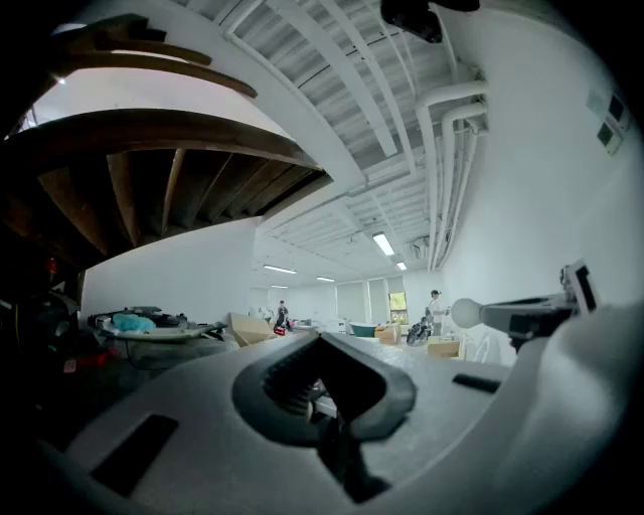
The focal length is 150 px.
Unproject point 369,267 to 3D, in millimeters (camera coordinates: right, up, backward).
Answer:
(1802, -336, -5349)

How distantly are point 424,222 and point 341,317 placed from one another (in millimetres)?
4727

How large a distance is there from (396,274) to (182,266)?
6199 millimetres

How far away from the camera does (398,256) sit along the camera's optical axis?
4.363m

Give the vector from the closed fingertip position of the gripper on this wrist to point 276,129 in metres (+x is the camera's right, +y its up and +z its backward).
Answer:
(-0.299, 0.908, -0.694)

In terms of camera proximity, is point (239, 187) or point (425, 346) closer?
point (239, 187)

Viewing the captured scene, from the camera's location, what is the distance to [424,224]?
102.74 inches

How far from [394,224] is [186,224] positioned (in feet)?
10.089

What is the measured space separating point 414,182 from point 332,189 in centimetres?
108.7

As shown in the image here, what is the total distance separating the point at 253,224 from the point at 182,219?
1.029 m

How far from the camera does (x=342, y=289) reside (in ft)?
20.130

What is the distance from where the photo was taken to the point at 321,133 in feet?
2.925

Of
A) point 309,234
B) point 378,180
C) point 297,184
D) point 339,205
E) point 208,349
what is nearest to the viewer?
point 208,349

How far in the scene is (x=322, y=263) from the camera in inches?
188.76

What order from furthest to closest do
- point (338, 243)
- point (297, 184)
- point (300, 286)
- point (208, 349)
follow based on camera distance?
point (300, 286)
point (338, 243)
point (297, 184)
point (208, 349)

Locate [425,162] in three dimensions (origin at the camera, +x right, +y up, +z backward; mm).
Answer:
(1120, 1023, -1269)

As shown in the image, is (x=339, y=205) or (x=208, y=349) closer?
(x=208, y=349)

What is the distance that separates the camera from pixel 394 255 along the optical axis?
435.1cm

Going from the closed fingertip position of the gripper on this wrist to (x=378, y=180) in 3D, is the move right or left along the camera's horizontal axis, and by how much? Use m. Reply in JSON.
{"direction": "right", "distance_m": 0.563}

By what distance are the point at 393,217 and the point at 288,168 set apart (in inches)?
79.64

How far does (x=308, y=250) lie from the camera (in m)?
3.833

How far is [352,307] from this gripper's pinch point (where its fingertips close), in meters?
6.137

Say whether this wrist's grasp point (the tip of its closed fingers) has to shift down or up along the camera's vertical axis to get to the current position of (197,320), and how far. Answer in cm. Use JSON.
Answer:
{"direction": "down", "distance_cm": 58.9}

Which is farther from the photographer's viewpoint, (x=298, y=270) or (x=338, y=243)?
(x=298, y=270)

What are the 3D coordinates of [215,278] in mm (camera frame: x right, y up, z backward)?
(-1175, -229, -1503)

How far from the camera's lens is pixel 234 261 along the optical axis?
1749 millimetres

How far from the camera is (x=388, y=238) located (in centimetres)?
319.0
